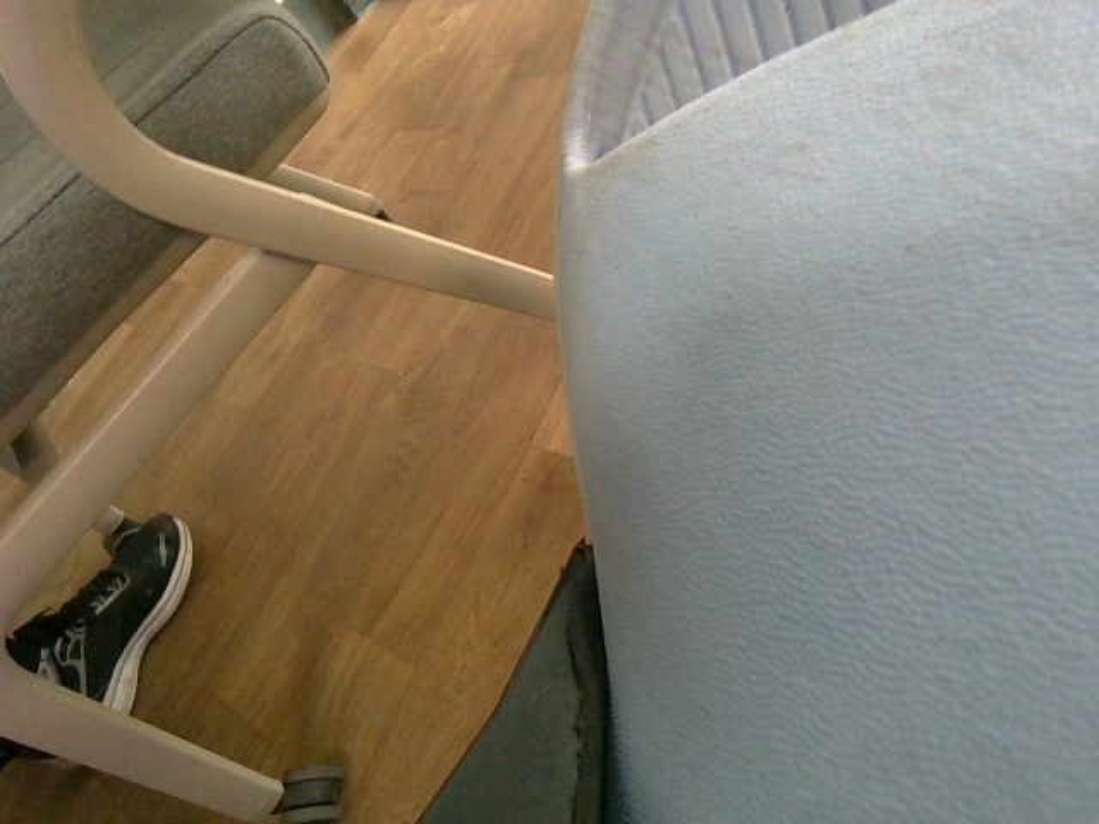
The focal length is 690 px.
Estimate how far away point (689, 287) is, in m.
0.063
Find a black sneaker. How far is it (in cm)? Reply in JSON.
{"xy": [103, 608], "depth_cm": 75.3}
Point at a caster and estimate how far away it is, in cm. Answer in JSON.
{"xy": [311, 792], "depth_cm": 57.2}
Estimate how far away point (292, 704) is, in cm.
66.3
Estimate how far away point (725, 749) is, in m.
0.062
